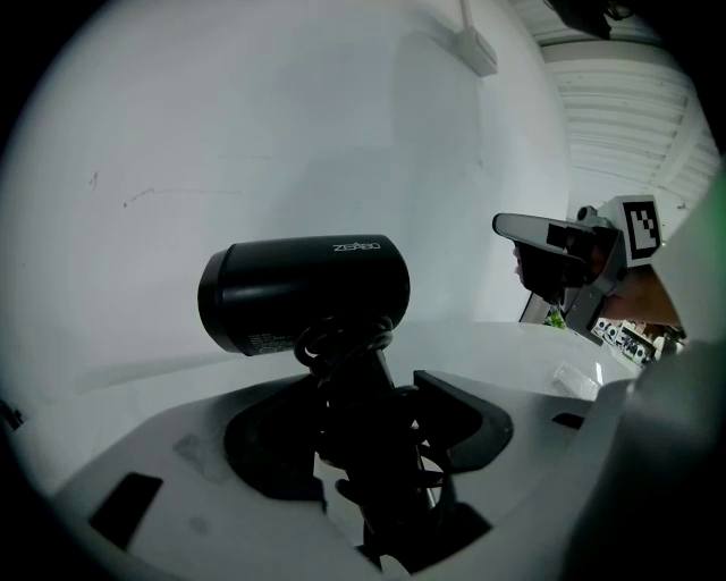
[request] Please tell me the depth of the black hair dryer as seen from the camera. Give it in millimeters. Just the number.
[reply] 92
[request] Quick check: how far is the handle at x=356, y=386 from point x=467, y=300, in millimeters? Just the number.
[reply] 417
